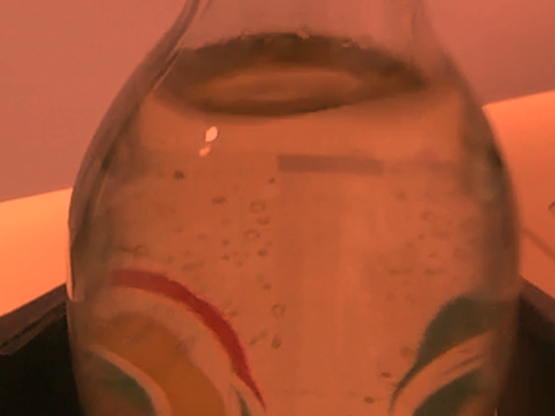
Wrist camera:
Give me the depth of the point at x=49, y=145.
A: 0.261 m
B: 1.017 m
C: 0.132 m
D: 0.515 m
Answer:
D
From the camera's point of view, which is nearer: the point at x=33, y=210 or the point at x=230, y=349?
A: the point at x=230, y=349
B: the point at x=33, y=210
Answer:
A
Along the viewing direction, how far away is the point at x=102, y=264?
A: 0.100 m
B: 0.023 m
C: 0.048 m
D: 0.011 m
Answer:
A
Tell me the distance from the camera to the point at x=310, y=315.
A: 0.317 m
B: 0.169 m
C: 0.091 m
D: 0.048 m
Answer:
C
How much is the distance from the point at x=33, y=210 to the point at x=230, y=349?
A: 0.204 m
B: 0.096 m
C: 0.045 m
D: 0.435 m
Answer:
A
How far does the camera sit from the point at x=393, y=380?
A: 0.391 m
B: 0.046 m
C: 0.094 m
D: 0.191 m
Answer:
C
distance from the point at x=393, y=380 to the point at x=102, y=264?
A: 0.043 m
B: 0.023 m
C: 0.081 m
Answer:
A
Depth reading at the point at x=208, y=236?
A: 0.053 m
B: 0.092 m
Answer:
B
